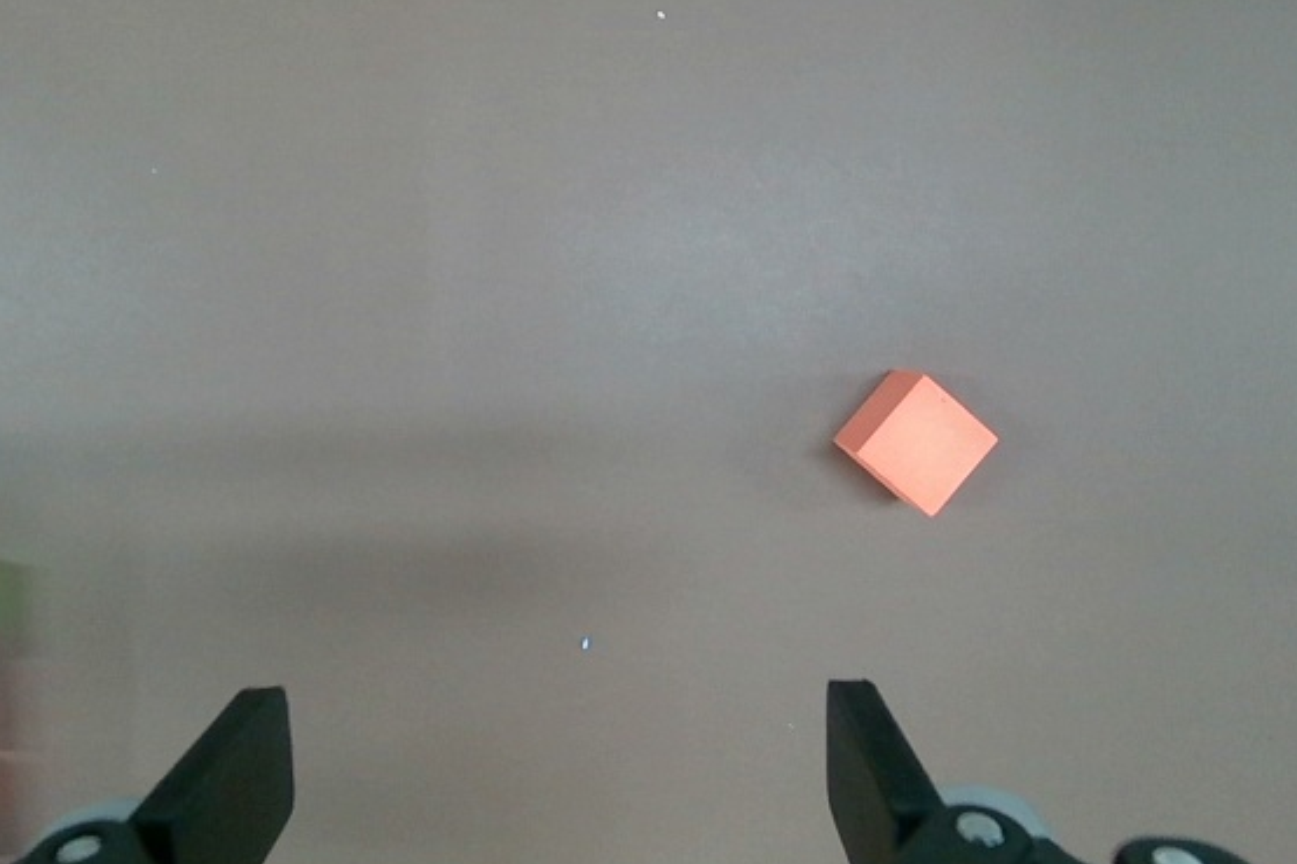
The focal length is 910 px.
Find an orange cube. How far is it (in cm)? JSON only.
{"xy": [911, 436], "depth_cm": 52.5}
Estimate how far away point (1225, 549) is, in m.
0.588
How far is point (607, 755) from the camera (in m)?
0.593
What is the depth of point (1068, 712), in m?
0.593
